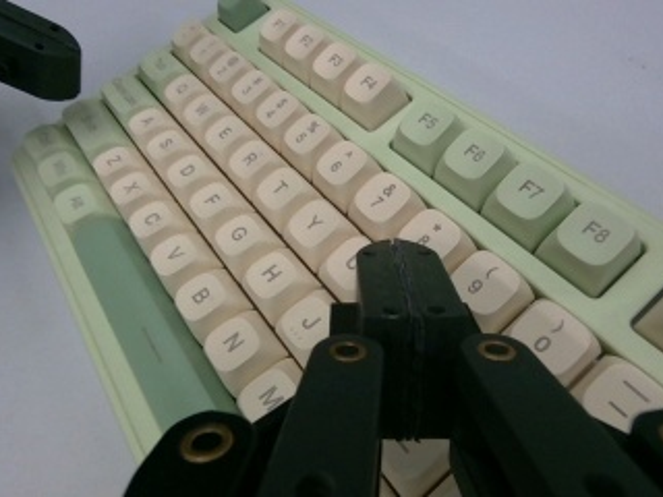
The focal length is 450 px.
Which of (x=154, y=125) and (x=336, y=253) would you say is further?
(x=154, y=125)

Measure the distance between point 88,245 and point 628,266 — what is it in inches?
6.37

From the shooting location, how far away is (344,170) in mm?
137

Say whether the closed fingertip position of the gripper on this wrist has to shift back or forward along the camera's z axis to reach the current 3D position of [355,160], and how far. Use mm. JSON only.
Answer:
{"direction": "forward", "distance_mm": 25}

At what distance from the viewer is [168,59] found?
0.650 ft

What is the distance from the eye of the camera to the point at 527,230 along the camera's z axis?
113 mm

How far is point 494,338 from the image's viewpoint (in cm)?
7.2

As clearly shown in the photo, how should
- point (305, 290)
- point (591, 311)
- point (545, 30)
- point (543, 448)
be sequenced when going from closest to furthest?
point (543, 448) < point (591, 311) < point (305, 290) < point (545, 30)

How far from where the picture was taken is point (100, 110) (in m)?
0.19

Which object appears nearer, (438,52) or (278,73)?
(278,73)

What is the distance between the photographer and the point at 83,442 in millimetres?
146

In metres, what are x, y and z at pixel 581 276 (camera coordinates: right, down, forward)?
(0.060, 0.007, 0.105)

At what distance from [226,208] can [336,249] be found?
0.04m

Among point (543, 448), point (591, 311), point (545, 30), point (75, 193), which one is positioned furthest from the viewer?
point (545, 30)

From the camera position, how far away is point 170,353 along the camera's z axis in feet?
0.41

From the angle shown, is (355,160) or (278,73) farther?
(278,73)

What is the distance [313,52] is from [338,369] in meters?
0.14

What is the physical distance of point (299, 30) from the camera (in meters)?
0.17

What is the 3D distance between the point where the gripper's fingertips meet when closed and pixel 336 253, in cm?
1.9

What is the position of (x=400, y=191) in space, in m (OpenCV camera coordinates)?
(0.020, -0.016, 0.127)

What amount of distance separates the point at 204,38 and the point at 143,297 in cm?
12.0

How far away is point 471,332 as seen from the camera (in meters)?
0.08

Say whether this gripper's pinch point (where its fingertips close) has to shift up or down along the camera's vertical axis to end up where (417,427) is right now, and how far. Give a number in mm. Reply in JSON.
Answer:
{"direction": "down", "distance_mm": 25}

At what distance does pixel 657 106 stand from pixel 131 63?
265 mm

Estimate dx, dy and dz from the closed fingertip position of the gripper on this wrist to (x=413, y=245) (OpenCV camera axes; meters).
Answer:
(0.006, -0.007, 0.001)

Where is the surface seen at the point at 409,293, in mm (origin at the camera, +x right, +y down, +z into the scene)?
(14, 8, 82)

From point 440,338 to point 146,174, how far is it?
131 millimetres
